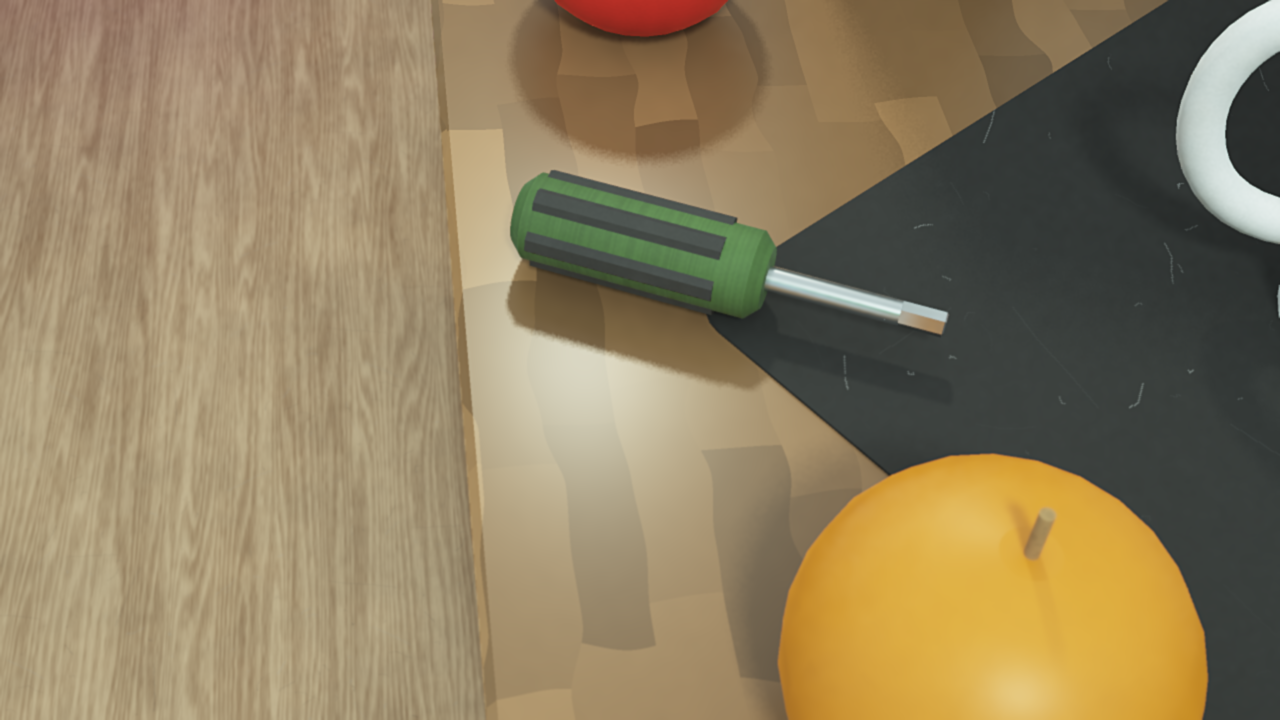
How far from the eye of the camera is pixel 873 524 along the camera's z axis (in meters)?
0.248

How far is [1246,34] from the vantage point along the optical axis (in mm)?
314

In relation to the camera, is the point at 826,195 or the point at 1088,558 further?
the point at 826,195

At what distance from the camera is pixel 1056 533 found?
23.9 centimetres

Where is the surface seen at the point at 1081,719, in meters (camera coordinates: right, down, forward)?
(0.064, 0.052, 0.227)

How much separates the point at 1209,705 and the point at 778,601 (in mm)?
82

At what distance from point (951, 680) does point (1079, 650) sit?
0.019 m

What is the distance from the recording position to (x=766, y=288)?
343mm

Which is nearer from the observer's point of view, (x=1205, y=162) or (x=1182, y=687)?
(x=1182, y=687)

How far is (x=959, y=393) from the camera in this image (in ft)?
1.113

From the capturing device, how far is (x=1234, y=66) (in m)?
0.318

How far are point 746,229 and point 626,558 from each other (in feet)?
0.261

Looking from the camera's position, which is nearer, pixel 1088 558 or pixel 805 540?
pixel 1088 558

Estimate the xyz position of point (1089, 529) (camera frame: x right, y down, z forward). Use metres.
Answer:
(0.070, 0.026, 0.241)

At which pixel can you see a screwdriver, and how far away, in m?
(676,253), 0.338 m

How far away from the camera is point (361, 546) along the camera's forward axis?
1087 mm

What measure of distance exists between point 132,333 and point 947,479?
41.53 inches

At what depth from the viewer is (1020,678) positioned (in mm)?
227
